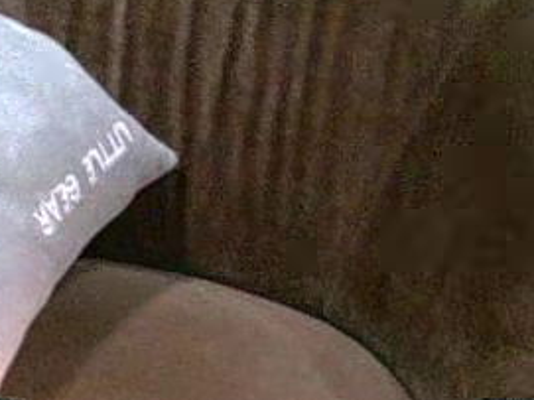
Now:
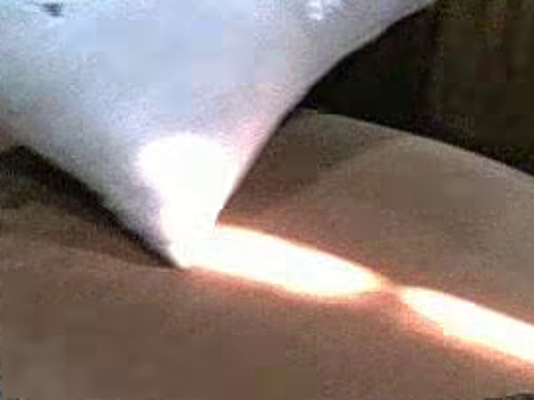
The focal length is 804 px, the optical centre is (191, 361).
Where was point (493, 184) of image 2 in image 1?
[251, 333]
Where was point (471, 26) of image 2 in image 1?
[214, 184]
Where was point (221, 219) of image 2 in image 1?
out of view
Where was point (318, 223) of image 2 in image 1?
out of view
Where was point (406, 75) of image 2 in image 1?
[166, 226]
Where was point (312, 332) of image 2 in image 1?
out of view
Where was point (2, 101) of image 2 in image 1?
out of view
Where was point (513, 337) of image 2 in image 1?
out of view
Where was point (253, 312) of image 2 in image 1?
out of view
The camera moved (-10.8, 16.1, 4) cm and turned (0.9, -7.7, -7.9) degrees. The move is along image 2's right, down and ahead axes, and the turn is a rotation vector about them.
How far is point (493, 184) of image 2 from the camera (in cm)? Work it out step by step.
In image 1: (251, 333)
Lens distortion: small
Without the rotation = (251, 333) rotated by (-0.9, 7.7, 7.9) degrees = (364, 361)
Disparity in y = 361 - 184 = 177 px
Pixels from centre = 361 - 361 = 0 px
Depth = (focal length × move down - pixels from centre × move ahead) / disparity = (804 × 16.1 - 0 × 4) / 177 = (12944.4 - 0) / 177 = 12944.4 / 177 = 73.1 cm
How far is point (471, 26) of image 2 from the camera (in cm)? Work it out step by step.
In image 1: (214, 184)
Lens distortion: small
Without the rotation = (214, 184) rotated by (-0.9, 7.7, 7.9) degrees = (346, 207)
Disparity in y = 207 - 26 = 181 px
Pixels from centre = 207 - 361 = -154 px
Depth = (focal length × move down - pixels from centre × move ahead) / disparity = (804 × 16.1 - (-154) × 4) / 181 = (12944.4 - (-616)) / 181 = 13560.4 / 181 = 74.9 cm
